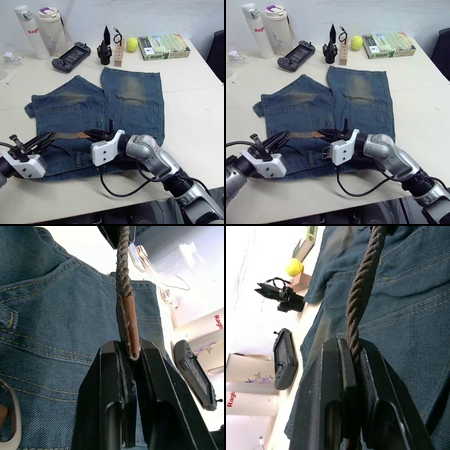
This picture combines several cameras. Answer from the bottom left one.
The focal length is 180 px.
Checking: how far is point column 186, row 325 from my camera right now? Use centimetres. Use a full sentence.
Point column 186, row 325 is at a depth of 60.4 cm.

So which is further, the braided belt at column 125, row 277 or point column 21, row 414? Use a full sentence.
Depth comparison of the braided belt at column 125, row 277 and point column 21, row 414: the farther is point column 21, row 414.

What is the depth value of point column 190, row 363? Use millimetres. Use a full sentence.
The camera sees point column 190, row 363 at a depth of 464 mm.

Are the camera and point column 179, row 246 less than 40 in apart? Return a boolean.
True

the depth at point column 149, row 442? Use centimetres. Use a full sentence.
In this image, the depth of point column 149, row 442 is roughly 6.5 cm.

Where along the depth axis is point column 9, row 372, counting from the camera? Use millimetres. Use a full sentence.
Relative to the camera, point column 9, row 372 sits at a depth of 116 mm.

